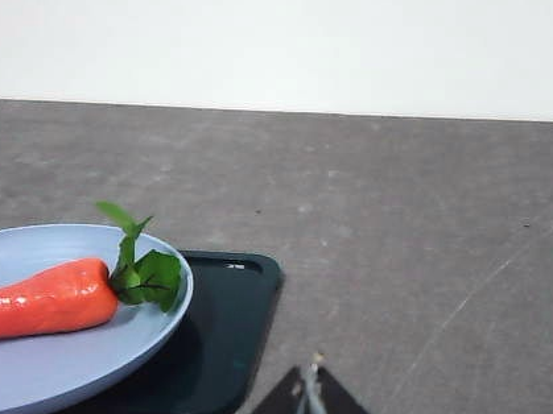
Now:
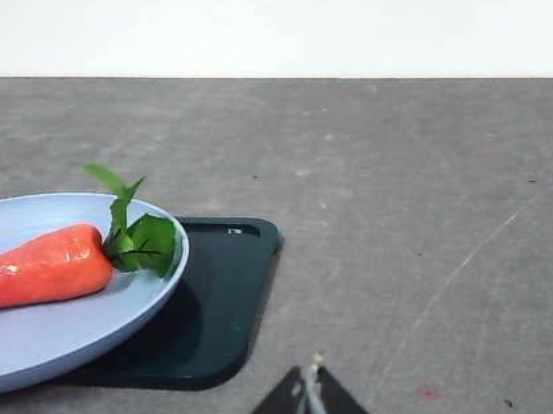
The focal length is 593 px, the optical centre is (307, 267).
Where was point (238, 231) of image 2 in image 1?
[240, 266]
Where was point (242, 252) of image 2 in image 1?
[244, 289]
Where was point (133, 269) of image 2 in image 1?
[138, 302]
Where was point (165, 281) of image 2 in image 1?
[169, 316]
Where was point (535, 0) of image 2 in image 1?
[534, 48]
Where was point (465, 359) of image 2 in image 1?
[458, 404]
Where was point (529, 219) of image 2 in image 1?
[524, 265]
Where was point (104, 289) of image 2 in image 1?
[110, 321]
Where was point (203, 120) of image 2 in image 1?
[209, 152]
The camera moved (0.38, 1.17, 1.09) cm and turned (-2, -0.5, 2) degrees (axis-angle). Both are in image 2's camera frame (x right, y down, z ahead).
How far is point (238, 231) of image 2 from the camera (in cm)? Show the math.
Same point in image 1: (240, 266)
Lens distortion: small
Without the rotation = (240, 266) rotated by (2, 0.5, -2) degrees = (245, 248)
Parallax in y = 248 - 231 = 17 px
Pixels from centre = 248 - 267 = -19 px
Depth = (focal length * move down - pixels from centre * move ahead) / parallax = (593 * 1.17 - (-19) * 1.09) / 17 = (693.81 - (-20.71)) / 17 = 714.52 / 17 = 42.0 cm
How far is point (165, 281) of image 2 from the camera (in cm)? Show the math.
Same point in image 1: (169, 316)
Lens distortion: small
Without the rotation = (169, 316) rotated by (2, 0.5, -2) degrees = (176, 300)
Parallax in y = 300 - 281 = 19 px
Pixels from centre = 300 - 267 = 33 px
Depth = (focal length * move down - pixels from centre * move ahead) / parallax = (593 * 1.17 - 33 * 1.09) / 19 = (693.81 - 35.97) / 19 = 657.84 / 19 = 34.6 cm
